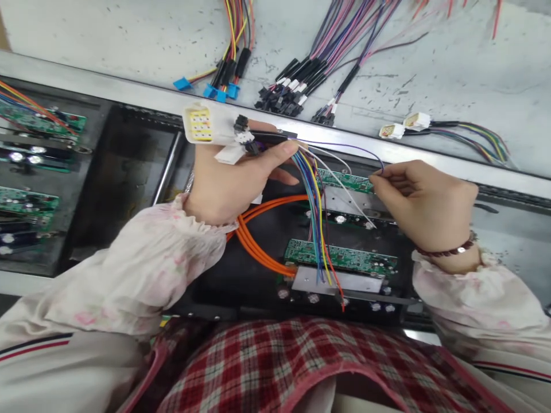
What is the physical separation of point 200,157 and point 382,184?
180mm

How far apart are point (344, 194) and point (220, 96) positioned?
9.42 inches

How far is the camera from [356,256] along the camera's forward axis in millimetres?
250

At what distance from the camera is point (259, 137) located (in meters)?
0.160

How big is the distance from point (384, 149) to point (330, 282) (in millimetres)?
251

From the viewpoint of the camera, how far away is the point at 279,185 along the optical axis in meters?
0.245

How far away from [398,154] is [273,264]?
266 millimetres

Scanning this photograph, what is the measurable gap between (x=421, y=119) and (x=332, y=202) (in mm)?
210

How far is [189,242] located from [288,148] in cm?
13.3

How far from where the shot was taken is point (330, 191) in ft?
0.704

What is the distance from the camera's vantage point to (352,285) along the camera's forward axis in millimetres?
222

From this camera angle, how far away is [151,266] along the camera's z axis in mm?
143

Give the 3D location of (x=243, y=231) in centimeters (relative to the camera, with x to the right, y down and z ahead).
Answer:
(-3.9, 4.2, 23.0)

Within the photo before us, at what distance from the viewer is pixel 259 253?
0.231 metres

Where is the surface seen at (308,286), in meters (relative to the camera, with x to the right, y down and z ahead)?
(0.042, 0.132, 0.221)

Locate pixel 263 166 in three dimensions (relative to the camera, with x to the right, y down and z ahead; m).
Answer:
(-0.009, -0.042, 0.142)

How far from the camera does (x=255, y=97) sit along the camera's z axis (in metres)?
0.265

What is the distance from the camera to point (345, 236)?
0.808 feet
